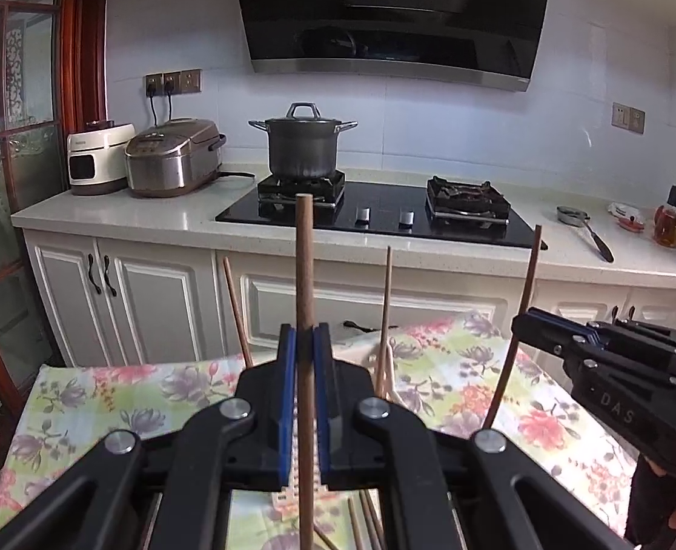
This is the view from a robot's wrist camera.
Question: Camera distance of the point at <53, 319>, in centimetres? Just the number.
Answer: 105.5

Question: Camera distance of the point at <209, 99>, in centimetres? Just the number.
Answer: 120.3

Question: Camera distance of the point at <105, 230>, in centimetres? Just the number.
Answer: 82.7

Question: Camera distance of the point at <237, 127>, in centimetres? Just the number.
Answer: 124.3

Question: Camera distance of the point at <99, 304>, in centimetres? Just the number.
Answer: 97.2

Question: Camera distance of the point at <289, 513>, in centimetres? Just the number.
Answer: 33.5

